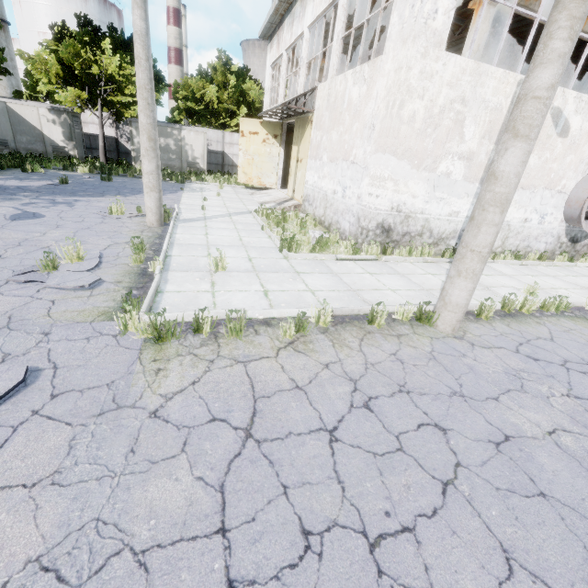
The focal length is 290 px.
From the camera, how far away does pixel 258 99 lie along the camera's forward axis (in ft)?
92.3

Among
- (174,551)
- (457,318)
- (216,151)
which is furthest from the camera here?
(216,151)

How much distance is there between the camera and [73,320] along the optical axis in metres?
4.23

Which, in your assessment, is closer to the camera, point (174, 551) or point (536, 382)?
point (174, 551)

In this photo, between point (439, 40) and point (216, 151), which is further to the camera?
point (216, 151)

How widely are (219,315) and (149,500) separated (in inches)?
108

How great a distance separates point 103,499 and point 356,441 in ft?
7.25

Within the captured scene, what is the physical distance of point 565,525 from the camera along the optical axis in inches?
98.0

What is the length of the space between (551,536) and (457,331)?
342 centimetres

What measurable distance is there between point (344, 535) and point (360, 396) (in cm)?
153

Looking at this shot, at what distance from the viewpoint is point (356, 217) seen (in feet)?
31.7

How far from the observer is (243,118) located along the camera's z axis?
60.6 feet

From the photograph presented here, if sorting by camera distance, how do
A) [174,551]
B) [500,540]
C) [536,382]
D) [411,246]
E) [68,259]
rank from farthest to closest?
[411,246] → [68,259] → [536,382] → [500,540] → [174,551]

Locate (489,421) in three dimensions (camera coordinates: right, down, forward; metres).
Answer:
(2.31, 1.50, 3.48)

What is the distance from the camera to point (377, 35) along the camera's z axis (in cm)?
877

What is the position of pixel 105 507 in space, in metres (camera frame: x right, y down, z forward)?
(-1.40, 1.59, 2.18)

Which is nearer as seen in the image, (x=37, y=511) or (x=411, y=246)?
(x=37, y=511)

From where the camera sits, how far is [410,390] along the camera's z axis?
3.78 metres

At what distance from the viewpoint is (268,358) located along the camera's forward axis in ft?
13.1

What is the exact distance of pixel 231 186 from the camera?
68.1ft

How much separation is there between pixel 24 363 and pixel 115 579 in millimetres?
2681

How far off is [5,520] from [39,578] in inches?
21.0

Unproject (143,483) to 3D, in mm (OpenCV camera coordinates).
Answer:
(-1209, 1528, 2367)
